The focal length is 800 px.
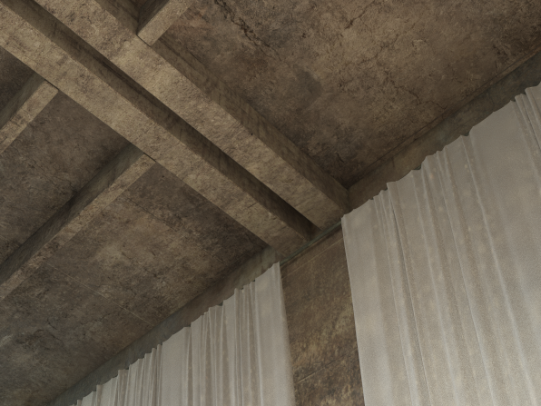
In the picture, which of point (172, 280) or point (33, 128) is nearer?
point (33, 128)

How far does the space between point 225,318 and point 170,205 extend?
1.74m

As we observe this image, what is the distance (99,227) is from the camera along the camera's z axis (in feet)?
37.4

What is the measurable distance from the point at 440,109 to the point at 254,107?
2.29 metres

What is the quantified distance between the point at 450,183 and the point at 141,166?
12.1 feet

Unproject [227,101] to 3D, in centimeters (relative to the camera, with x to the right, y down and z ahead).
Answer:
(-51, -116, 977)

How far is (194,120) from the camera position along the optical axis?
964cm

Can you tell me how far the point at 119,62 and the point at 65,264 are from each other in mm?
3900

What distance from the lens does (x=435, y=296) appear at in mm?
8601

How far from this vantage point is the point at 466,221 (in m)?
8.94

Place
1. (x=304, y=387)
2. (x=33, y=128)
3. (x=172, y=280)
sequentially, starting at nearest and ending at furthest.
(x=304, y=387), (x=33, y=128), (x=172, y=280)

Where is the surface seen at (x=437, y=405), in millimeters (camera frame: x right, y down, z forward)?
(1644, 1960, 7679)

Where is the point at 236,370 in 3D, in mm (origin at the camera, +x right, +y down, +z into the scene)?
(-439, 2155, 10259)

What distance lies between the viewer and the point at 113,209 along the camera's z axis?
36.7ft

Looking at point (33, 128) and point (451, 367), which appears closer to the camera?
point (451, 367)

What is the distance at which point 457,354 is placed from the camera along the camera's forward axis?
25.7ft

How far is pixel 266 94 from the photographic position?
33.2 feet

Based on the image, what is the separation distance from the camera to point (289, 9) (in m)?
9.42

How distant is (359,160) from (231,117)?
6.67ft

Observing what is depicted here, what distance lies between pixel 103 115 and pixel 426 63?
3.81 meters

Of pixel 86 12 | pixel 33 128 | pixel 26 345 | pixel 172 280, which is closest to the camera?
pixel 86 12

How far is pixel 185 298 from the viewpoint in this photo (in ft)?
40.8
